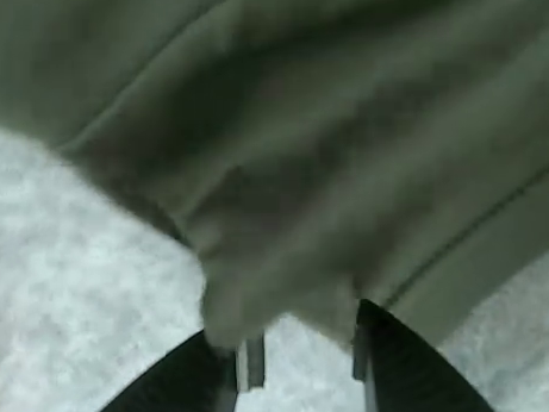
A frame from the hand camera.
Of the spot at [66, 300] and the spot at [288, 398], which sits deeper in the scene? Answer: The spot at [288, 398] lies farther out.
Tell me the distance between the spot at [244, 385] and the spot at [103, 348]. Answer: I get 4.7 centimeters.
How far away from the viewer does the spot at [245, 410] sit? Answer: About 17.4 centimeters.
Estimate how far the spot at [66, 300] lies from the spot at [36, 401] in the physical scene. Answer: Just about 4.6 centimeters.
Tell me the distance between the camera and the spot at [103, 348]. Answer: The spot at [103, 348] sits about 14.3 centimeters away.
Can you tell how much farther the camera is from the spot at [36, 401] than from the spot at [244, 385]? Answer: The spot at [36, 401] is farther by 3.9 centimeters.
